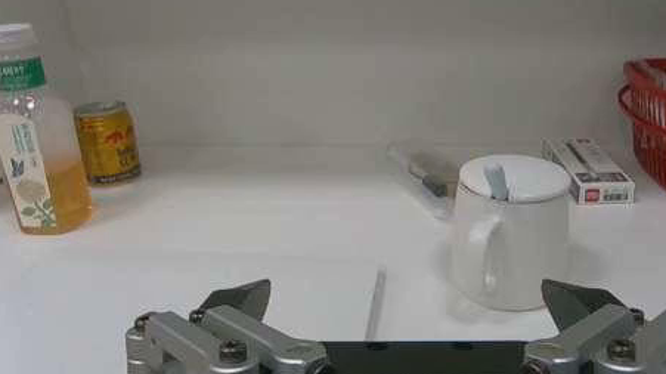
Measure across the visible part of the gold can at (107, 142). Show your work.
Physical span ≈ 9.5 cm
Opposite edges: (100, 102), (115, 182)
Span in the image = sqrt((115 - 100)^2 + (182 - 102)^2) = 81 px
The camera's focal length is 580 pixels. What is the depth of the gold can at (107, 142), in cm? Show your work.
Depth = focal length * physical span / span in the image = 580 * 9.5 / 81 = 68.0 cm
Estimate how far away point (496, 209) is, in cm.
41.8
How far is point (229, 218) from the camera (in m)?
0.60
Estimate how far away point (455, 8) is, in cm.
72.3
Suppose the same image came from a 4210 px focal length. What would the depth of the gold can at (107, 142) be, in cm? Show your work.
Depth = focal length * physical span / span in the image = 4210 * 9.5 / 81 = 493.8 cm
